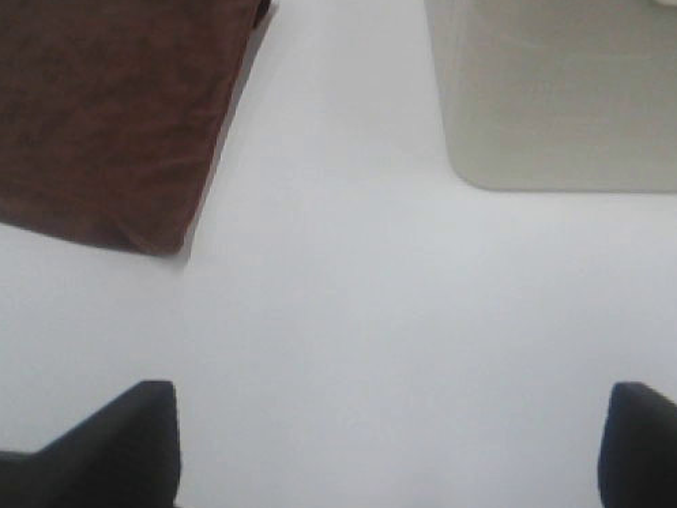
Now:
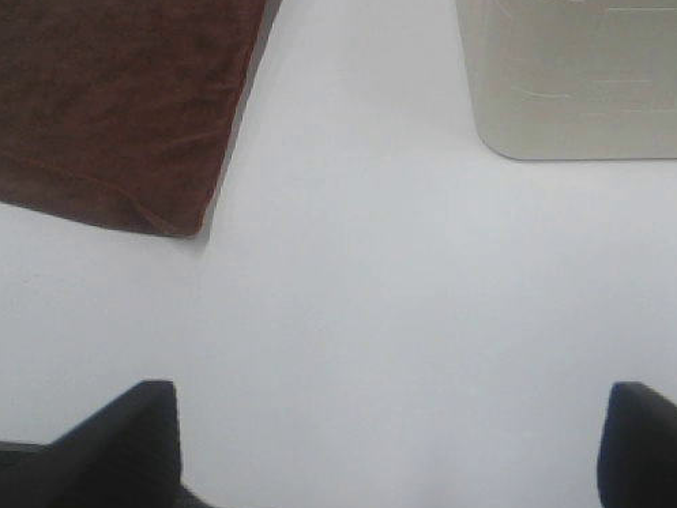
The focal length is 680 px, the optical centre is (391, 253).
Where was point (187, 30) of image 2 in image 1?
[172, 60]
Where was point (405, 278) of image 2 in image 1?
[379, 298]
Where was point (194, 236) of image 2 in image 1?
[175, 254]
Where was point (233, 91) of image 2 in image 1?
[216, 119]
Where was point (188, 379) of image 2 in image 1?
hidden
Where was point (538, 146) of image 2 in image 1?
[507, 176]
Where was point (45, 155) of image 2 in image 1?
[30, 175]
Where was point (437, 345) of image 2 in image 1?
[410, 362]
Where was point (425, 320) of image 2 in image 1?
[399, 339]
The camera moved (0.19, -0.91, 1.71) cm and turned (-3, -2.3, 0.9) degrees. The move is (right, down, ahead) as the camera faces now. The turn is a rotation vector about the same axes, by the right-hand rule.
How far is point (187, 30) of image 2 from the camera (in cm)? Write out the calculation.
Match in image 1: (172, 60)
Lens distortion: small
Corrected for the turn = (172, 60) rotated by (3, 2.3, -0.9) degrees = (195, 27)
Disparity in x = 195 − 187 = 8 px, too small to triangulate
Depth by eye ≈ 51.4 cm
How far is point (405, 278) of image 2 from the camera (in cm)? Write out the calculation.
Match in image 1: (379, 298)
Lens distortion: small
Corrected for the turn = (379, 298) rotated by (3, 2.3, -0.9) degrees = (407, 262)
Disparity in y = 262 − 278 = -16 px
Pixels from centre = 262 − 253 = 9 px
Depth = (focal length × move down − pixels from centre × move ahead) / disparity = (680 × (-0.91) − 9 × 1.71) / (-16) = (-618.8 − 15.39) / (-16) = -634.19 / (-16) = 39.6 cm
